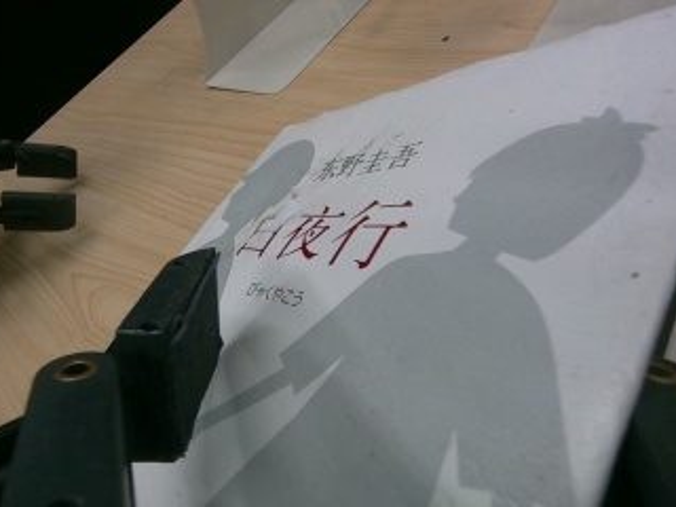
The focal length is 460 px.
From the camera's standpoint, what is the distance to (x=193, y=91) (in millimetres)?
357

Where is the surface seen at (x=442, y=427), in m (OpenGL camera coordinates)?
(0.016, -0.027, -0.073)

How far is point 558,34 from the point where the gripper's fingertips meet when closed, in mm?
183

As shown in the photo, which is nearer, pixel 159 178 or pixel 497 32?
pixel 497 32

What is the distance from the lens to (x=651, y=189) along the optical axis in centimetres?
8.1

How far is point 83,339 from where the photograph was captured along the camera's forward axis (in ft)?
0.725

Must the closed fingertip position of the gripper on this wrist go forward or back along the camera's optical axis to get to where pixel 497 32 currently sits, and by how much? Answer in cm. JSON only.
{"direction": "forward", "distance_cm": 13.1}

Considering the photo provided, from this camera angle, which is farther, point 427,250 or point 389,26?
point 389,26

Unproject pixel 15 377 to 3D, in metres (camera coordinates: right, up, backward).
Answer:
(-0.167, -0.064, -0.223)

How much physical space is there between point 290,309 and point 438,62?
0.183m

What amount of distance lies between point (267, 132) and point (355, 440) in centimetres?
22.6

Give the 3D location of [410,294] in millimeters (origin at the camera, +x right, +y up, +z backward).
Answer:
(14, -8, -95)

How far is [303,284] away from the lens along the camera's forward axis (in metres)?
0.131

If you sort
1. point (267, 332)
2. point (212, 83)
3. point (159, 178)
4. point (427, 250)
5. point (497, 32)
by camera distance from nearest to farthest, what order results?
point (427, 250) < point (267, 332) < point (497, 32) < point (159, 178) < point (212, 83)

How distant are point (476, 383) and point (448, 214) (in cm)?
4.4

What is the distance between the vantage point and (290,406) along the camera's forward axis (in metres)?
0.092

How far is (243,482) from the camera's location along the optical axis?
0.088m

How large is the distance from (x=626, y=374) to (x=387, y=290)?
4.5 cm

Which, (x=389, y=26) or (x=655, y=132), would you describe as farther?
(x=389, y=26)

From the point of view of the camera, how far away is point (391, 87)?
0.251m

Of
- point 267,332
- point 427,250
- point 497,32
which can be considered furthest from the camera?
point 497,32

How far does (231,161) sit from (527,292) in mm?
219

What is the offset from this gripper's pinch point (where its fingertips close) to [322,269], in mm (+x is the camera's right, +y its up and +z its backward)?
(-3, 2, -17)

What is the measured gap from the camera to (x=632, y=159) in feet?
0.287

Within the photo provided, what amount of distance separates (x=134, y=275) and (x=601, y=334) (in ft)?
0.731

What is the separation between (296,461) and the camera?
8.4 cm

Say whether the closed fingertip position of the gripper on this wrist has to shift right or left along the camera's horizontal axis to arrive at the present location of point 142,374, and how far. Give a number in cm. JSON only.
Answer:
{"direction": "left", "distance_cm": 3.1}
